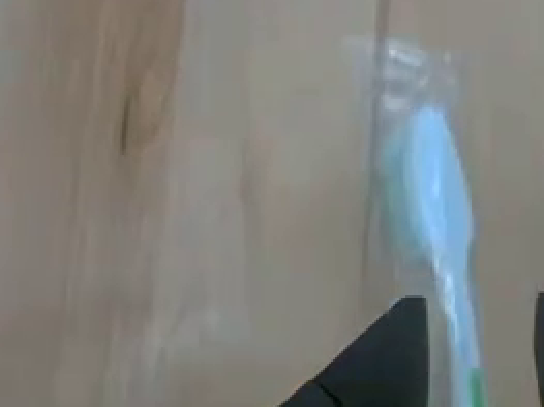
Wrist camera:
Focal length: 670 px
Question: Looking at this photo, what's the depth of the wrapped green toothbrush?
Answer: 14.2 cm

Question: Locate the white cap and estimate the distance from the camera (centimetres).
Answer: Not in frame

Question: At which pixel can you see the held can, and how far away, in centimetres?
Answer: No held can in view

